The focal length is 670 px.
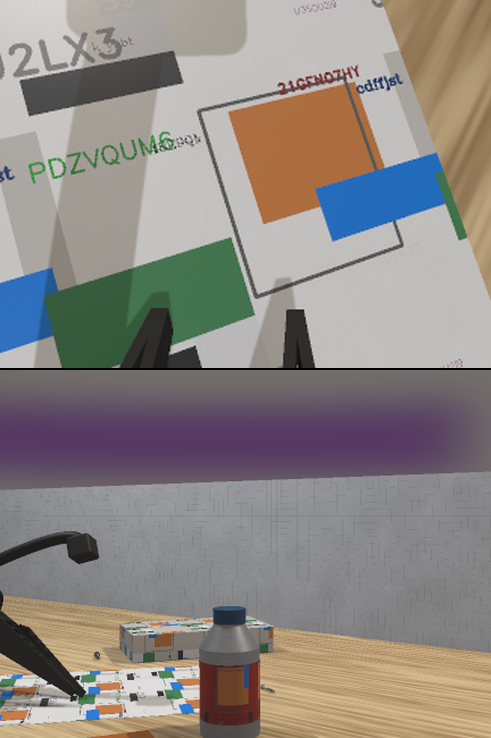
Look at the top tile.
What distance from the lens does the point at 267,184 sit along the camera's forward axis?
15.6 centimetres

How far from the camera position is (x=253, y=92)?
0.160 meters

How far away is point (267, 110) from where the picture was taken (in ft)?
0.525

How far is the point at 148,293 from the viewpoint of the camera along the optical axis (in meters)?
0.146

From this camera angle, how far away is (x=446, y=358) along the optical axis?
0.157 meters

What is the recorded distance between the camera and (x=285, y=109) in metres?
0.161

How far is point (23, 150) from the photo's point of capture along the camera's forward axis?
14.7 centimetres

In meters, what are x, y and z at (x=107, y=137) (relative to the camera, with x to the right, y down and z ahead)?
(-0.030, -0.010, 0.151)

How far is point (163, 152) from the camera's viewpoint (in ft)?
0.501

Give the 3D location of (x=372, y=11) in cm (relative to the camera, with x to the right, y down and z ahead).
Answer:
(3.3, -4.5, 17.1)

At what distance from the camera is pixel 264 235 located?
154 mm
